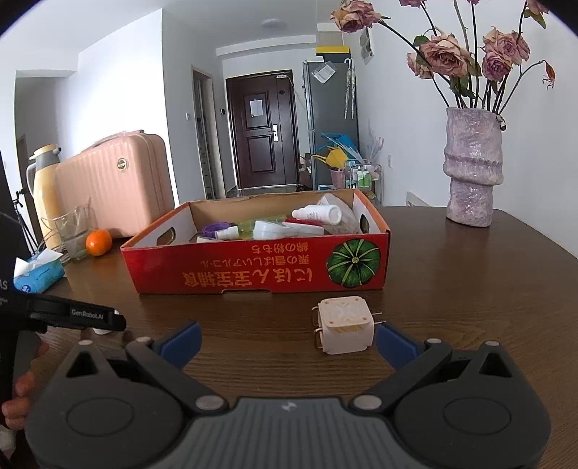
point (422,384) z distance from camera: 0.06 metres.
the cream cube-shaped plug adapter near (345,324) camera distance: 0.21 metres.
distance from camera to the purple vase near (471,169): 0.41 metres.
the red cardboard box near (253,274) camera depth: 0.30 metres.
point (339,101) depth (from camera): 2.56 metres.
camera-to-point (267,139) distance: 4.39 metres.
